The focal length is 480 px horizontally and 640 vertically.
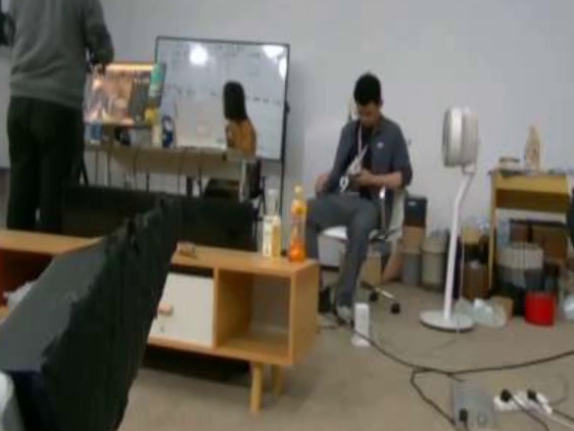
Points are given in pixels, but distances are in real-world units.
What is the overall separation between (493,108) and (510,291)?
5.055 feet

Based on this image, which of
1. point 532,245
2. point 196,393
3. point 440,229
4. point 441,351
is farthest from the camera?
point 440,229

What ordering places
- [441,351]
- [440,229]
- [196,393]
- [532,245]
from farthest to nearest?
[440,229] > [532,245] > [441,351] > [196,393]

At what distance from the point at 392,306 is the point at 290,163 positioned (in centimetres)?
217.0

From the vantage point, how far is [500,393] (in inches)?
73.78

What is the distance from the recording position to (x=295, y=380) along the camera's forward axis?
1.952 meters

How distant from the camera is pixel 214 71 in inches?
200.51

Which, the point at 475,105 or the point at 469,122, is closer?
the point at 469,122

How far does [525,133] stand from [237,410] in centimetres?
355.3

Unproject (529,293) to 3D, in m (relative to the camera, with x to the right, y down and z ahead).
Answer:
(1.594, 0.383, 2.977)

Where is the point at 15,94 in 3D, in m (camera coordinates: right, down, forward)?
(-1.470, -0.497, 2.780)

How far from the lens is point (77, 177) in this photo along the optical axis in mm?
2903

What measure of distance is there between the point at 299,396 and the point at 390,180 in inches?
62.79

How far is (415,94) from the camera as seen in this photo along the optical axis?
4476 millimetres

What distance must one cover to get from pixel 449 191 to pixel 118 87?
2881mm

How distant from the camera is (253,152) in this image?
3.656 metres

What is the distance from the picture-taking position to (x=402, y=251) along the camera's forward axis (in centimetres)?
400.7

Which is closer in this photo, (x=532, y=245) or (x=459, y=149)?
(x=459, y=149)

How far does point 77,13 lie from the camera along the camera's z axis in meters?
2.798

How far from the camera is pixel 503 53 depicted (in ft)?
13.732

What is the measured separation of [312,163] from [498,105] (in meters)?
1.827

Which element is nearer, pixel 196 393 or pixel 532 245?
pixel 196 393

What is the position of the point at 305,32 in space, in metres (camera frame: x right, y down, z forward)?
(0.200, -1.392, 4.847)
